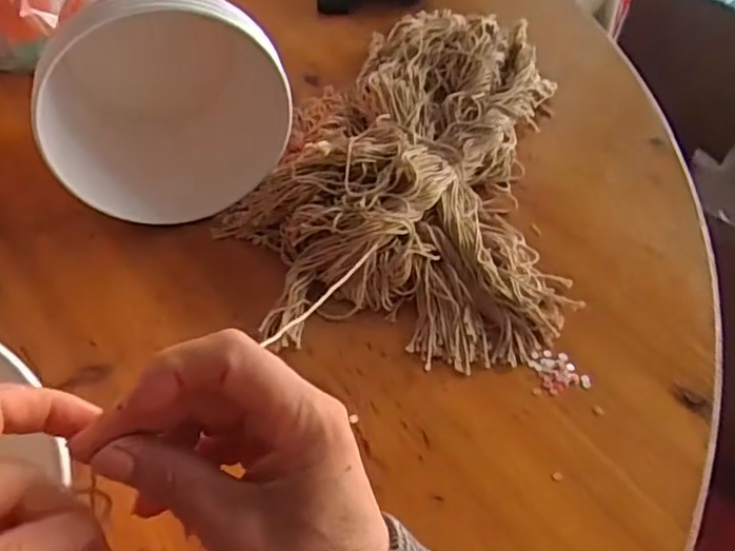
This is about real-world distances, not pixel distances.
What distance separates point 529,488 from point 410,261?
0.544ft

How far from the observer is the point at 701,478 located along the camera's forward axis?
0.381m

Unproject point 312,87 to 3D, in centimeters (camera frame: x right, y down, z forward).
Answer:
(-5.1, -17.4, 59.2)

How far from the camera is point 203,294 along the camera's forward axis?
456mm

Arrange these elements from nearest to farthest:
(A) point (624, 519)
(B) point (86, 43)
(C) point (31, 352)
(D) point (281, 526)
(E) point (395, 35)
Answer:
1. (D) point (281, 526)
2. (A) point (624, 519)
3. (C) point (31, 352)
4. (B) point (86, 43)
5. (E) point (395, 35)

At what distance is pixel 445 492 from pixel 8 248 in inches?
13.91

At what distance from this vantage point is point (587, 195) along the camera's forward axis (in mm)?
576

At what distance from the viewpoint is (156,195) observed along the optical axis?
18.91 inches

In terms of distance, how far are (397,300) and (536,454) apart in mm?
135

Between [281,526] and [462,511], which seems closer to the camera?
[281,526]

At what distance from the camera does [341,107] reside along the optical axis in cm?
52.4

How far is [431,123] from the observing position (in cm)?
50.9

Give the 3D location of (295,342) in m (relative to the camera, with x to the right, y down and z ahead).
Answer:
(-0.048, 0.045, 0.423)

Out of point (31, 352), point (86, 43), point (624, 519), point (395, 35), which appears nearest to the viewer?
point (624, 519)

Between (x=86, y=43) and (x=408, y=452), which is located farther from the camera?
(x=86, y=43)

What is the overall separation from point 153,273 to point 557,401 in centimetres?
29.3

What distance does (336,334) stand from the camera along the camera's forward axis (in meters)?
0.432

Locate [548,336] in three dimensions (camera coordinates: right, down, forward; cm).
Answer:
(12.3, 4.1, 43.2)

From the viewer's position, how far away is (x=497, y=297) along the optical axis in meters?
0.436

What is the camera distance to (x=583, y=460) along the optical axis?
384 millimetres

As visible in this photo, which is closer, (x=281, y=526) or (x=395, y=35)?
(x=281, y=526)

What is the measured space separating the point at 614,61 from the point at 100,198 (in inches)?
20.28

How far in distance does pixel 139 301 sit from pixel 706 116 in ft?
3.920
